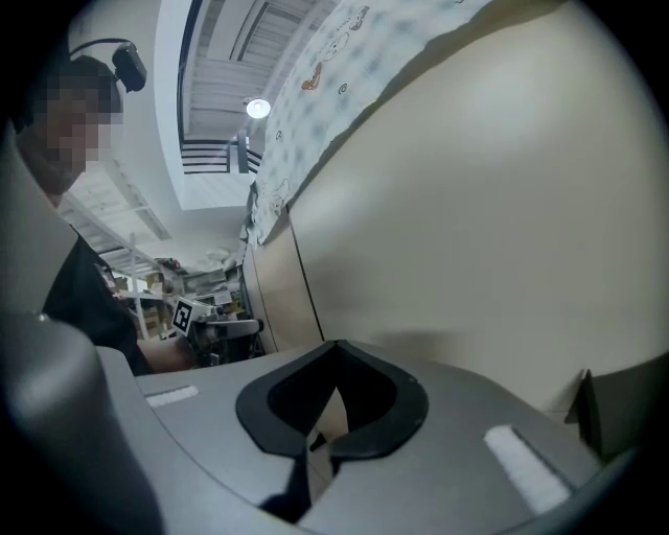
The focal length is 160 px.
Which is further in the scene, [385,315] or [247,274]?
[247,274]

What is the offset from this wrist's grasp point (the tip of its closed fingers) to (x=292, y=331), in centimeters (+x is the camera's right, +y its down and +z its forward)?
(-18.2, 24.1, 53.3)

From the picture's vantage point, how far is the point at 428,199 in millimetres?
150

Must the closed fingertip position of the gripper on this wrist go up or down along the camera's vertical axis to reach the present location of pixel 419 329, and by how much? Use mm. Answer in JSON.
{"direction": "down", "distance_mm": 33}

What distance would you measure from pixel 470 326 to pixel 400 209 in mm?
156

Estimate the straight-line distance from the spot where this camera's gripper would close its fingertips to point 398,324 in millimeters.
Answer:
146

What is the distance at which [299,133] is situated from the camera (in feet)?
0.97

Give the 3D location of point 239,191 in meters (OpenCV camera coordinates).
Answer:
(-1.476, -1.110, 2.089)

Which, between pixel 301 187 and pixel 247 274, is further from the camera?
pixel 247 274

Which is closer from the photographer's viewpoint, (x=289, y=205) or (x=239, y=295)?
(x=289, y=205)

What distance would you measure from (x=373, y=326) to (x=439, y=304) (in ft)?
0.40

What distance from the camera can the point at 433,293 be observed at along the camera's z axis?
0.540 feet

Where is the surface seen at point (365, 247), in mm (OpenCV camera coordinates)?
(44, -25, 234)

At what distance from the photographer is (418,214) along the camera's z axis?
0.16 metres

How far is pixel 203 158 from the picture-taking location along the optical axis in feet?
6.20

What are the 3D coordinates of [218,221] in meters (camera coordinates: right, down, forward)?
(-1.841, -0.676, 2.114)

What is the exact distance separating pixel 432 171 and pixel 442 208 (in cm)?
4.1

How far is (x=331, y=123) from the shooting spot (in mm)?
217

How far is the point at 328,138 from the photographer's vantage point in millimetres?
231

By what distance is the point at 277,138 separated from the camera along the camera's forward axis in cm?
39.7

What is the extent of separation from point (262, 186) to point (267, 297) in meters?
0.64

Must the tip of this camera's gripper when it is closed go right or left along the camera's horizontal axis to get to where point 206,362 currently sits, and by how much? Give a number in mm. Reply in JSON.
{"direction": "left", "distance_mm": 236}

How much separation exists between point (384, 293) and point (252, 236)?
3.181ft

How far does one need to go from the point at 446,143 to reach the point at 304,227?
318 mm

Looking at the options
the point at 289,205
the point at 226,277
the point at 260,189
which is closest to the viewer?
the point at 289,205

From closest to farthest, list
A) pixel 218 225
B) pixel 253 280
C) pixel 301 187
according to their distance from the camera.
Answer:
1. pixel 301 187
2. pixel 253 280
3. pixel 218 225

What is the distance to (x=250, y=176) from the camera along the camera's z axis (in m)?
2.25
